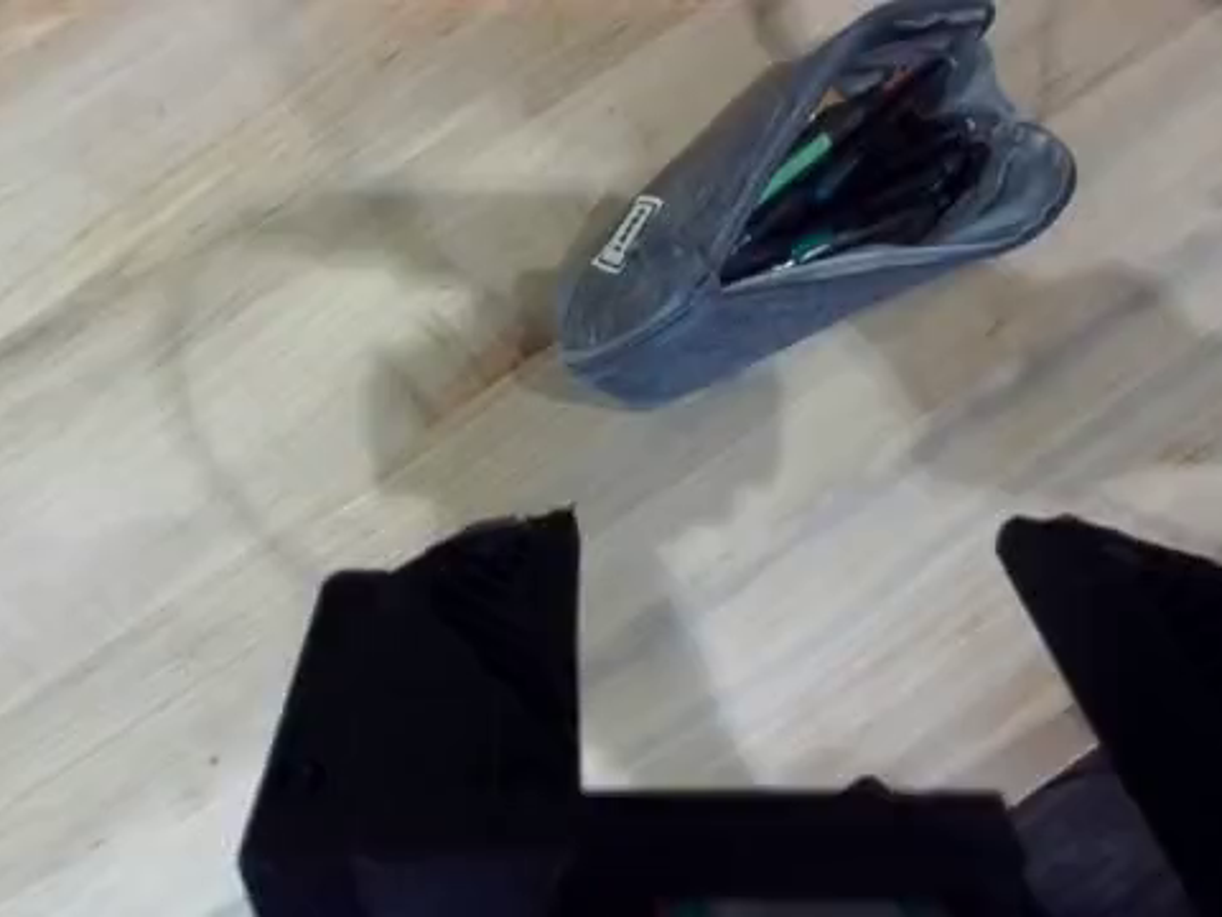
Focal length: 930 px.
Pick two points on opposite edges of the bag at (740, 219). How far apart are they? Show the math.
Real size ≈ 22.3 cm
Endpoints: (558, 301), (1009, 99)
Size in pixels = sqrt((1009 - 558)^2 + (301 - 99)^2) = 494 px
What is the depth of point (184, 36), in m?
0.401
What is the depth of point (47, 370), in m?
0.412
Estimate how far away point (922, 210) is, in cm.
43.0
